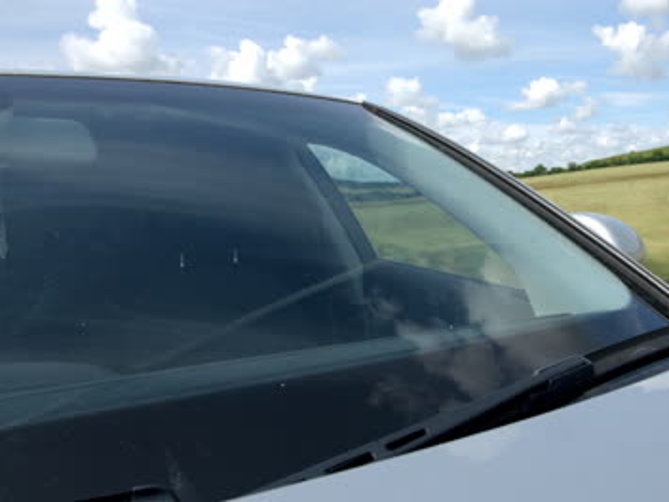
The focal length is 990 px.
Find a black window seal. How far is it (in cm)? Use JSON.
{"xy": [563, 225], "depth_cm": 161.6}
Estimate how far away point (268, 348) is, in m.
1.288
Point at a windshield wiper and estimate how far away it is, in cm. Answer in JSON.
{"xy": [519, 398], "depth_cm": 124.8}
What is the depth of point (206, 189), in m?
1.455
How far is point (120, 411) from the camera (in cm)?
115.5
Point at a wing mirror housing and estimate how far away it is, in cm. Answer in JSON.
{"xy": [614, 234], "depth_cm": 177.9}
